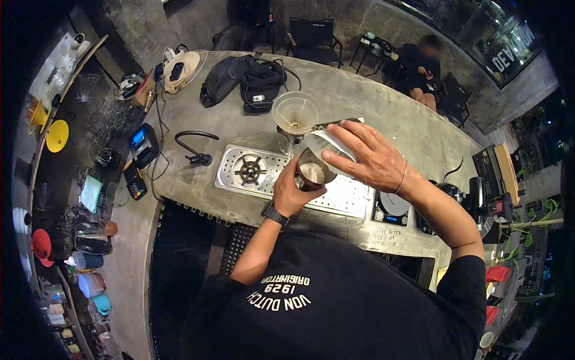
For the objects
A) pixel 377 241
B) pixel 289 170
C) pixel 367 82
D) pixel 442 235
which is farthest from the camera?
pixel 367 82

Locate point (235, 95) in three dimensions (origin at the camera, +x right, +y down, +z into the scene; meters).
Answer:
(-0.239, -0.363, 0.660)

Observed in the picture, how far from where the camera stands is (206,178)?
23.40 inches

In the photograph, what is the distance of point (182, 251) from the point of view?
916 mm

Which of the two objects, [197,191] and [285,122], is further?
[197,191]

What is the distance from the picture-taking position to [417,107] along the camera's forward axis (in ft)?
2.361

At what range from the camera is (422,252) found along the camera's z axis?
0.570 m

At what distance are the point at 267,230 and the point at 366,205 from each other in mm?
370

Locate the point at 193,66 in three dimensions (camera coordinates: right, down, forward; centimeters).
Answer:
(-50.9, -59.9, 68.3)

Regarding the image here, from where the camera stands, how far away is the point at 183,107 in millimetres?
640

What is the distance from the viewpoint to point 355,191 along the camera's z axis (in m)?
0.609

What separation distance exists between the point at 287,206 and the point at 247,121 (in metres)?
0.398

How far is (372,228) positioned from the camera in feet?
1.928

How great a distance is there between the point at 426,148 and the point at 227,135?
2.825 ft

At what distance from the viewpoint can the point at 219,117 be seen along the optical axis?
25.39 inches

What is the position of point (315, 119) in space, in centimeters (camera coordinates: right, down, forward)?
(5.8, -17.5, 46.8)

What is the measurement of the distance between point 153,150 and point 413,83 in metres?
2.303

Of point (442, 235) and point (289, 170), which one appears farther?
point (289, 170)

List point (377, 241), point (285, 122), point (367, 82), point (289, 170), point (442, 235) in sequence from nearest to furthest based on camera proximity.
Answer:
1. point (442, 235)
2. point (289, 170)
3. point (285, 122)
4. point (377, 241)
5. point (367, 82)

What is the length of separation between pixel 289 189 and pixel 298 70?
598 mm

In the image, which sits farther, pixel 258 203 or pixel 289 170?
pixel 258 203

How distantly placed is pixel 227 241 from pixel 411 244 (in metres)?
1.218

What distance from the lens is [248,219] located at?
1.890 ft
